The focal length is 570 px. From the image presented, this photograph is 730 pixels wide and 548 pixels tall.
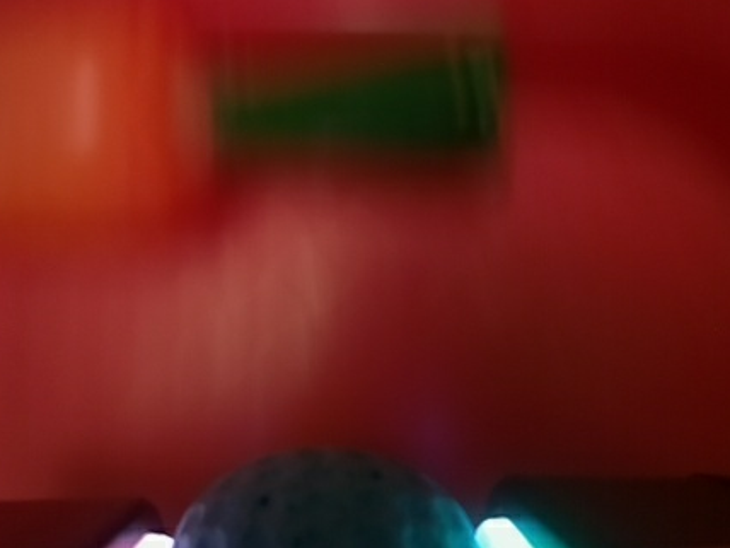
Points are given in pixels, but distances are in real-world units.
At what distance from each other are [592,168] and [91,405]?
0.092m

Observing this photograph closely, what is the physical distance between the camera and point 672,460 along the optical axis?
90mm

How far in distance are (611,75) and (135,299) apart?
0.281 feet

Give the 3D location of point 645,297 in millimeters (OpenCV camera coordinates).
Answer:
(44, 4, 92)

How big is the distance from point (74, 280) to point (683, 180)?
0.102 meters

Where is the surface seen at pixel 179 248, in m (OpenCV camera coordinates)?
(-0.031, -0.005, 0.093)

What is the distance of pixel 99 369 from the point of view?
0.302 ft

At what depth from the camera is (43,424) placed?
0.300ft

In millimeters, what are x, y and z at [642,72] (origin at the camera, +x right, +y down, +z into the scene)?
(44, -32, 94)

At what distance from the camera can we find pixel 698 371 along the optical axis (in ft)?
0.300

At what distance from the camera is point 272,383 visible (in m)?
0.092

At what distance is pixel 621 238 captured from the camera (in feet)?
0.305

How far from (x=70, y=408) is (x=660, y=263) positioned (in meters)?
0.101

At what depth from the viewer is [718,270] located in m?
0.093

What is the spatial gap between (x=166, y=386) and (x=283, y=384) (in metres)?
0.020

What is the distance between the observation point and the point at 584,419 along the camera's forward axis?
91 mm

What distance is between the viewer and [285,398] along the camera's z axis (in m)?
0.092
